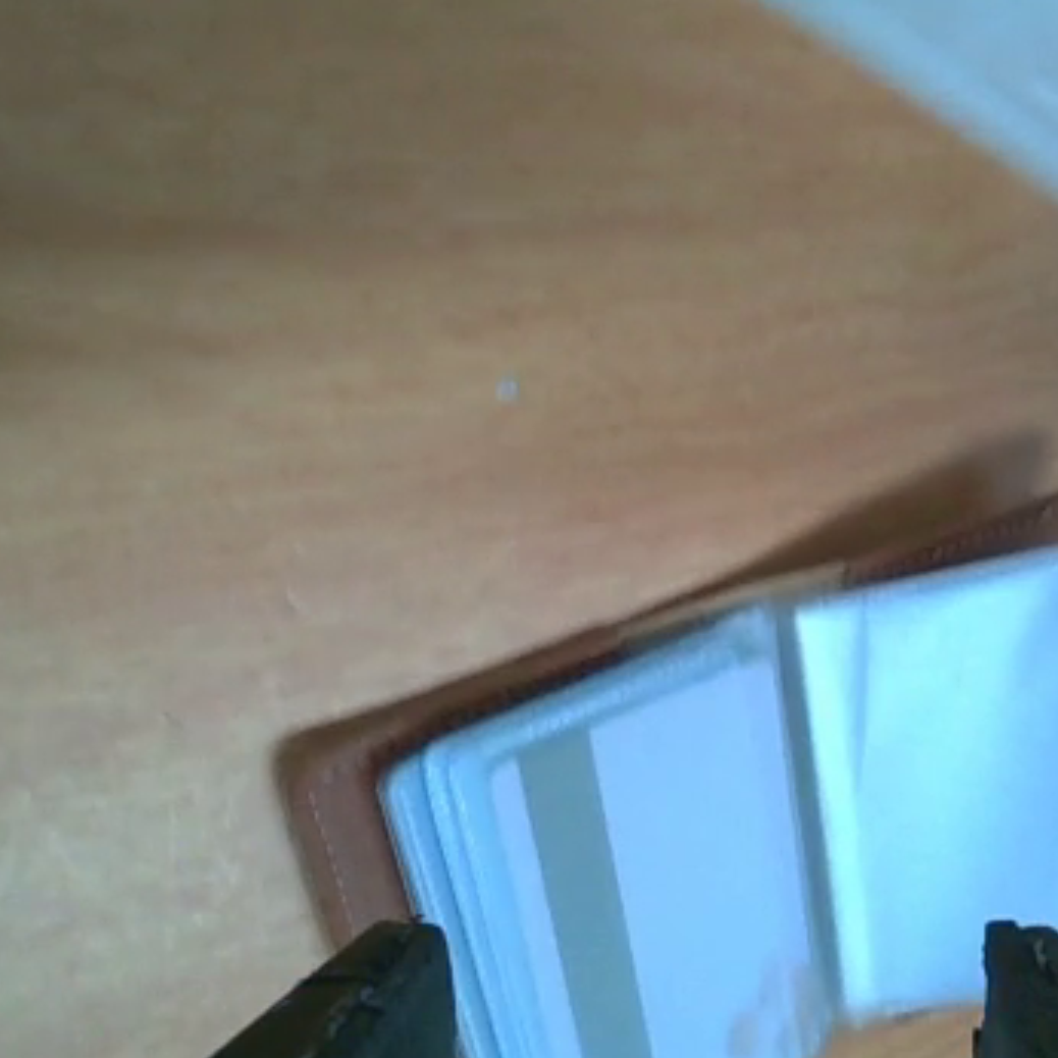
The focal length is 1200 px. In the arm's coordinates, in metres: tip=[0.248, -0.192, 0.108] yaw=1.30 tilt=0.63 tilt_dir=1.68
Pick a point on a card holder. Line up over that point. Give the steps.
Card holder: at (331, 769)
Going straight down, the gripper lands at: (336, 660)
Offset right in the picture: about -0.003 m
Offset up in the picture: about -0.016 m
Picture right, in the arm's axes = (cos(yaw), sin(yaw)) = (cos(1.30), sin(1.30)) = (0.267, 0.964)
Picture up, in the arm's axes = (-sin(yaw), cos(yaw)) = (-0.964, 0.267)
Move = offset right * picture right + offset up * picture up = -0.003 * (0.267, 0.964) + (-0.016) * (-0.964, 0.267) = (0.015, -0.007) m
Target = tip + move = (0.248, -0.192) + (0.015, -0.007) = (0.263, -0.199) m
Distance to move = sqrt(0.015^2 + (-0.007)^2) = 0.017 m
Lined up already (within 0.02 m)? 0.017 < 0.02, so yes
